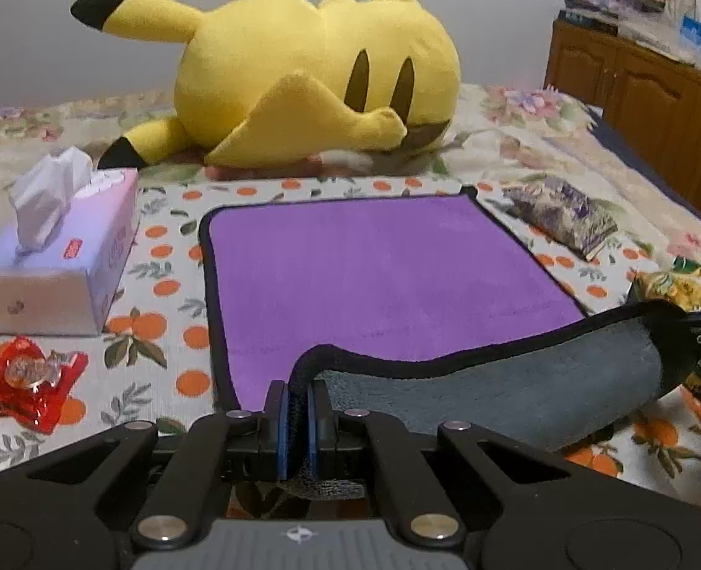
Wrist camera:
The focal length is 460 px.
Q1. What is the depth value of the surface at x=183, y=18?
A: 9.9 inches
B: 33.8 inches
C: 18.3 inches
A1. C

Q2. Does the surface at x=571, y=409 or the surface at x=40, y=76 sit farther from the camera?
A: the surface at x=571, y=409
B: the surface at x=40, y=76
A2. B

Q3. Which is nearer to the camera, would you say: the surface at x=253, y=241 or the surface at x=647, y=499?
A: the surface at x=647, y=499
B: the surface at x=253, y=241
A3. A

